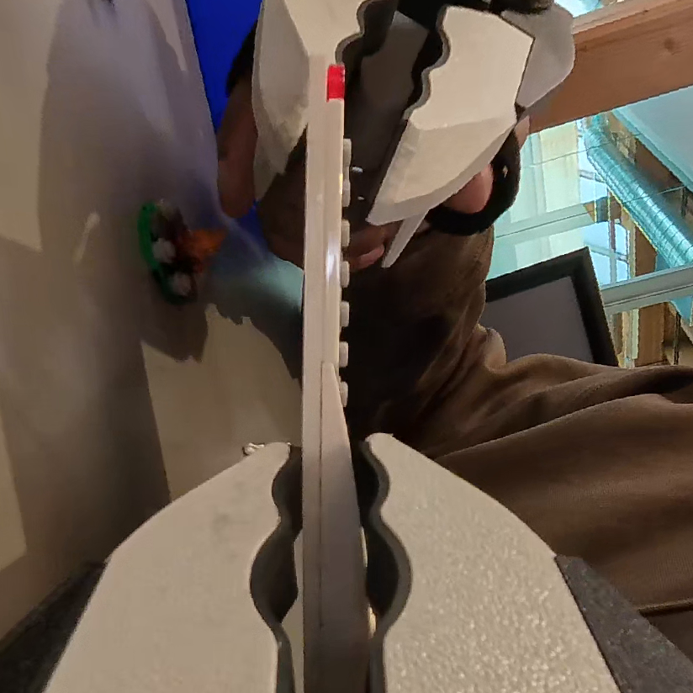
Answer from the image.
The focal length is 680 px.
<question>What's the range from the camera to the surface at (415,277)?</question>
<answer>approximately 356mm</answer>
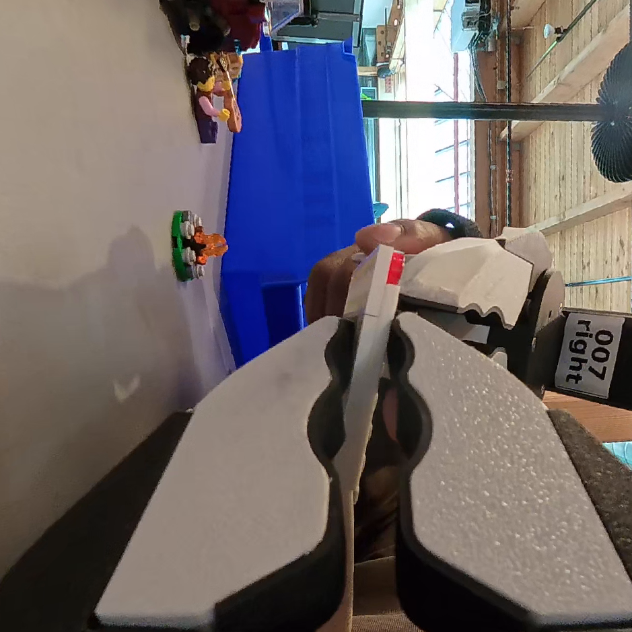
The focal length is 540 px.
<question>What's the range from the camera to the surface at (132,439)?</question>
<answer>approximately 186mm</answer>
